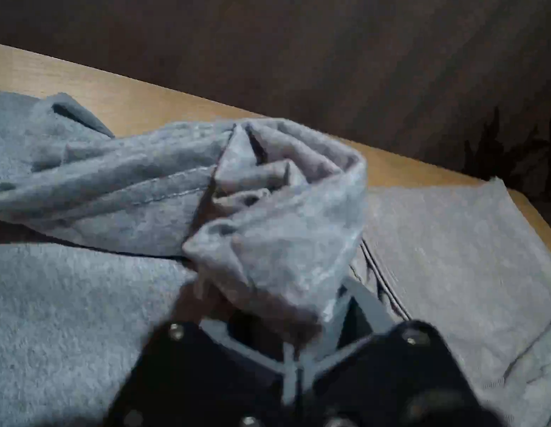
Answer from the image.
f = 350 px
From where this photo was taken, how far away is the spot at (402, 188)? A rough figure will do.
=> 35 cm
From the camera, how far is the spot at (384, 37)? A rough figure will do.
=> 85 cm
which is deeper the spot at (126, 43) or the spot at (333, 337)
=> the spot at (126, 43)
What's the distance from my viewpoint to the spot at (234, 251)? A rough figure will do.
=> 9 cm
